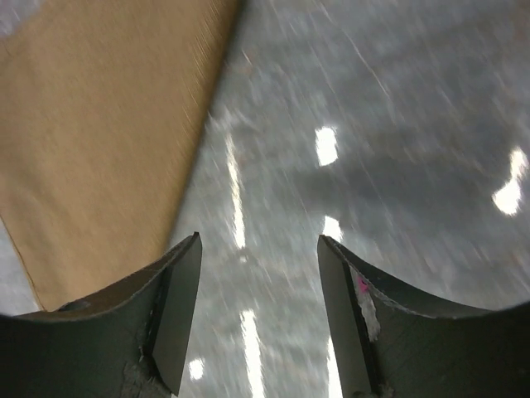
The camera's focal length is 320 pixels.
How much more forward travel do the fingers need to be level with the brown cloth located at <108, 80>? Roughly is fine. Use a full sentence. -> The along-axis distance from the fingertips to the brown cloth located at <108, 80> works out to 5 inches.
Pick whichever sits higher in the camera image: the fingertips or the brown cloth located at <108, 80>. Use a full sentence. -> In the camera image, the brown cloth located at <108, 80> appears higher than the fingertips.
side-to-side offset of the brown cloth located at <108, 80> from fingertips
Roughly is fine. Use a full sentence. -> The left-right offset of the brown cloth located at <108, 80> with respect to the end effector is 4 inches left.
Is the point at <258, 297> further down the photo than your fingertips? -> Yes.
